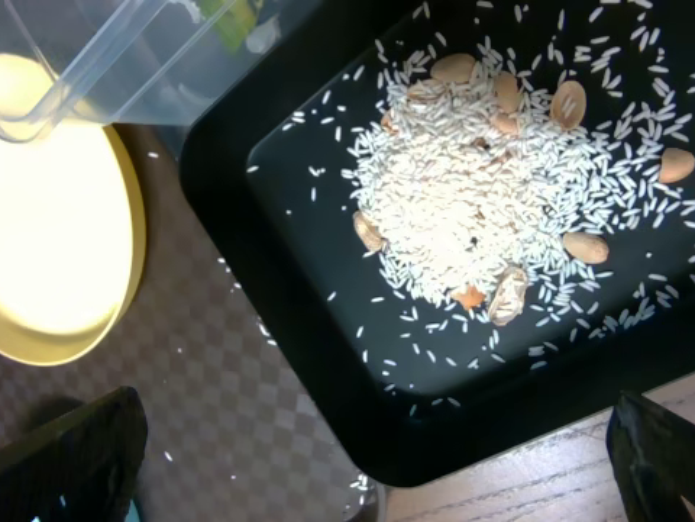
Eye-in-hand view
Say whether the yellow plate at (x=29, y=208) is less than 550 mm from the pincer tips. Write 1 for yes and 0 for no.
1
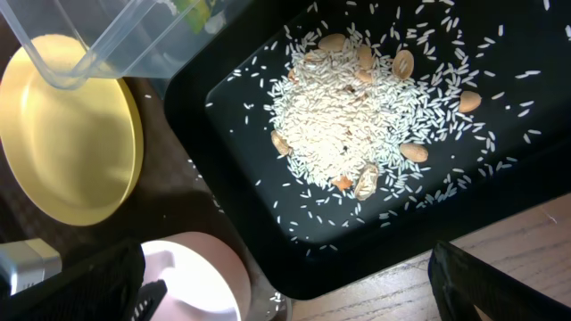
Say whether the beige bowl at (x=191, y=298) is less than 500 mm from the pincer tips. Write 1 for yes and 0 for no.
1
